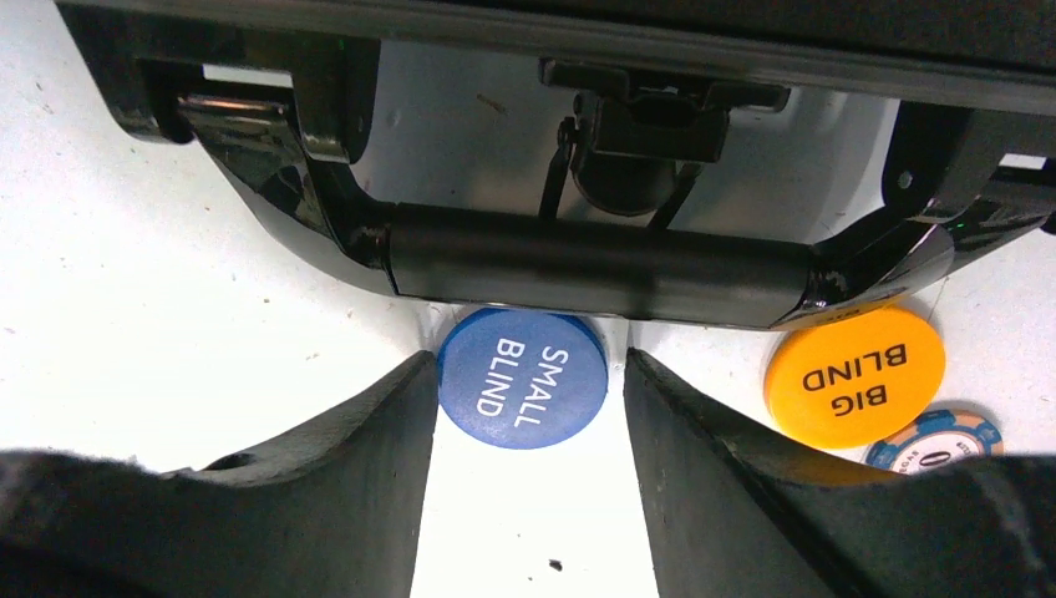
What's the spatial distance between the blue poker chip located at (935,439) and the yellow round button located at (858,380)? 0.038 meters
